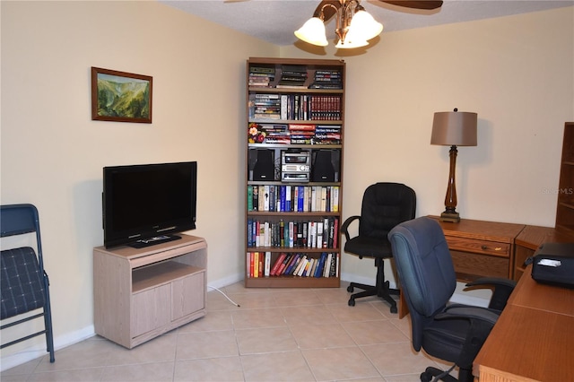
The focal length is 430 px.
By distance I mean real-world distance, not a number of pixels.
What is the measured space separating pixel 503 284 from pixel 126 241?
7.89 feet

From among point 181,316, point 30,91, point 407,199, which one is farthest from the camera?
point 407,199

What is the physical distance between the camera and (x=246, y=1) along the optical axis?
3256 mm

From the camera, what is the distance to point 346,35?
2238 mm

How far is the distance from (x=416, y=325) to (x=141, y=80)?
2.57 m

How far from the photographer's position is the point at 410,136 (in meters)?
4.06

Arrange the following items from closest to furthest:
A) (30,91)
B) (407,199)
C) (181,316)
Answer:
(30,91)
(181,316)
(407,199)

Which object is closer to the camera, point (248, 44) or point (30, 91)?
point (30, 91)

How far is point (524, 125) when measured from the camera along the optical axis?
353 centimetres

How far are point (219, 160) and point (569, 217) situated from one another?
9.87ft

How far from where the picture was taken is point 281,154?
13.8ft

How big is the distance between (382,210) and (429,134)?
2.70 feet

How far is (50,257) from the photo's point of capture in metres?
2.78

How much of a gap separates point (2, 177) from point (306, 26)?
195cm

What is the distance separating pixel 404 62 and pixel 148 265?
9.66 feet

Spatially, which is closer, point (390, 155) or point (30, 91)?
point (30, 91)

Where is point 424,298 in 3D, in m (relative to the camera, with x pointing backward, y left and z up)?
(-2.00, -0.65, -0.50)

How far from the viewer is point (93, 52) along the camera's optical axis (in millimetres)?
2916

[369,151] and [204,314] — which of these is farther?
[369,151]

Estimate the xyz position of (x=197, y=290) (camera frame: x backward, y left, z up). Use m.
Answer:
(-3.34, 0.70, -0.78)

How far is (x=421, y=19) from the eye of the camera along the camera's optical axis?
3.69m

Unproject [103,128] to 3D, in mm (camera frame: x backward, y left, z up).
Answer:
(-3029, 1302, 443)

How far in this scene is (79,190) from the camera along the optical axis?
291 centimetres
